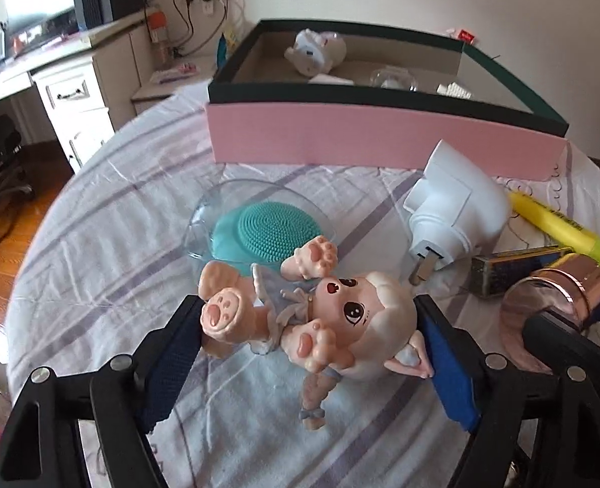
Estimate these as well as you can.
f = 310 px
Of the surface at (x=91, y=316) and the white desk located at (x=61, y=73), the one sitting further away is the white desk located at (x=61, y=73).
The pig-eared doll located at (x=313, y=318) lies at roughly 0.092 m from the camera.
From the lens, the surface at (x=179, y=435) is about 0.098 m away.
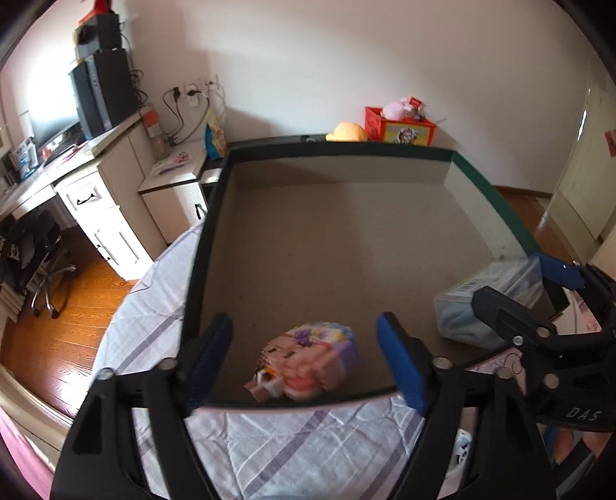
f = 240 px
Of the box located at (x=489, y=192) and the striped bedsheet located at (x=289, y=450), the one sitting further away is the box.
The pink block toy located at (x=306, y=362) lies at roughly 0.099 m from the camera.
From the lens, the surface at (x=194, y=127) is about 0.976 m away.
